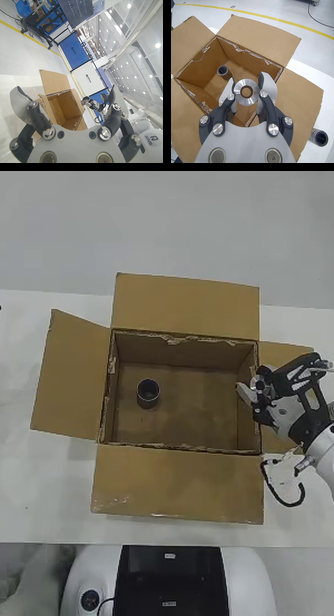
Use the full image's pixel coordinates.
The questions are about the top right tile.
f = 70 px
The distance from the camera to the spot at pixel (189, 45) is 247 millimeters.
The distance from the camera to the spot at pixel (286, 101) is 187 millimeters.
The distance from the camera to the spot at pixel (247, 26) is 264 millimeters.
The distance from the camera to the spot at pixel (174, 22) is 1580 millimeters.
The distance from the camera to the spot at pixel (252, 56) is 261 millimeters.
